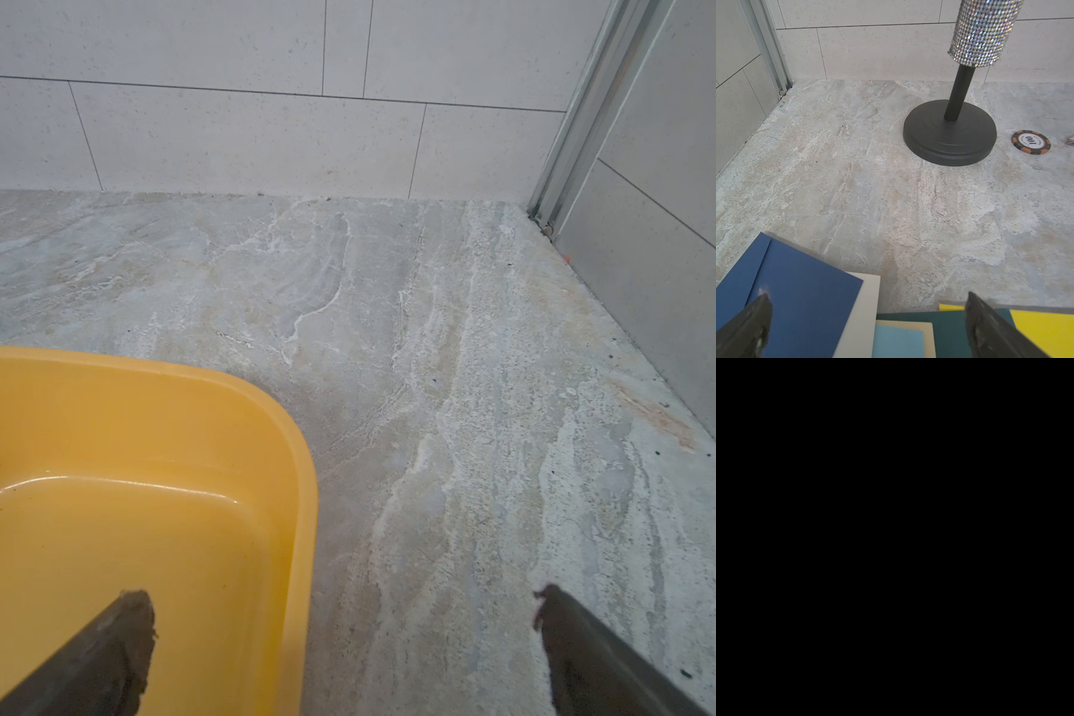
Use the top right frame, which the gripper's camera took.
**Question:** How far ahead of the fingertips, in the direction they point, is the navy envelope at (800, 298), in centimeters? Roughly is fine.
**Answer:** Approximately 4 centimeters

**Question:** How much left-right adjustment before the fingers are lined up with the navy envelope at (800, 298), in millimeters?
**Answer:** Left: 52 millimeters

